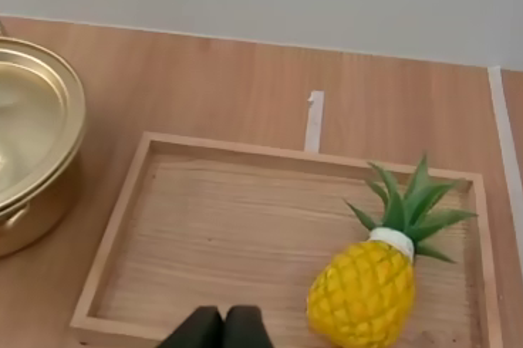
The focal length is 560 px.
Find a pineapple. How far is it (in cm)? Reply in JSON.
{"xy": [363, 296], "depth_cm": 30.8}
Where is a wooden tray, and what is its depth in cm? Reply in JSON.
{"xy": [220, 223], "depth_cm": 39.9}
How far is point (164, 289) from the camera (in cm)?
36.7
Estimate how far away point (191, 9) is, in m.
0.51
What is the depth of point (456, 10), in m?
0.48
